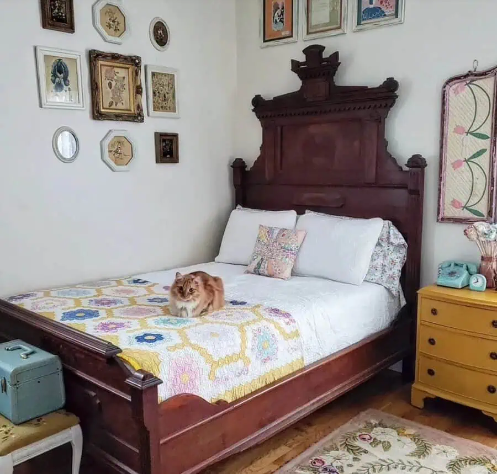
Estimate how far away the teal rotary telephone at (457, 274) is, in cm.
271.3
